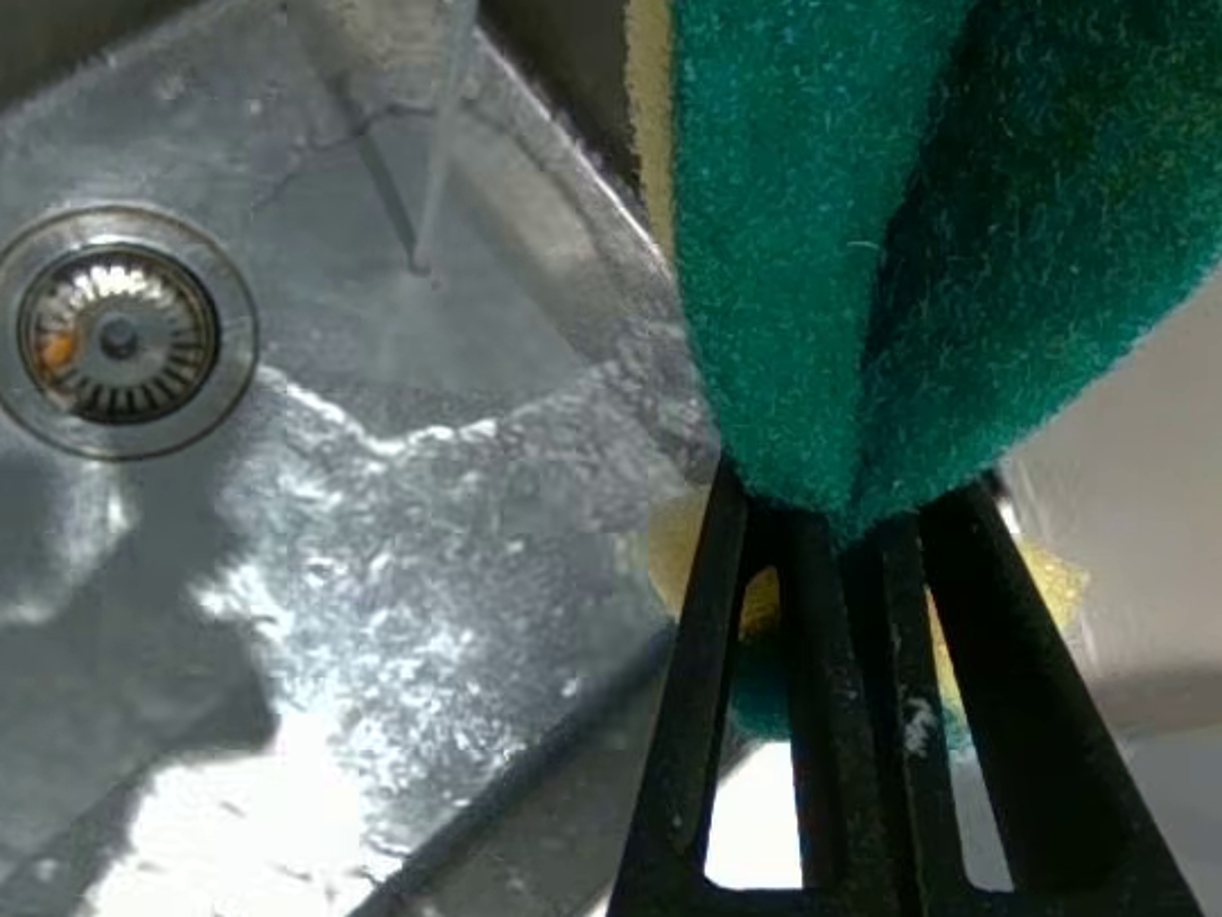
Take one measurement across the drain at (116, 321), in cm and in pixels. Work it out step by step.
Physical span ≈ 11.2 cm
Endpoints: (116, 208), (116, 457)
Apparent span = 457 - 208 = 249 px
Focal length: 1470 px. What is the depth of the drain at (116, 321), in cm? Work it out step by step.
Depth = focal length × physical span / apparent span = 1470 × 11.2 / 249 = 66.1 cm
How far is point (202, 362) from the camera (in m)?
0.645
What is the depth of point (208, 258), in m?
0.657
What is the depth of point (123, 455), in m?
0.625
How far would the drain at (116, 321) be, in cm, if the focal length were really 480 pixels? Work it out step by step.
Depth = focal length × physical span / apparent span = 480 × 11.2 / 249 = 21.6 cm
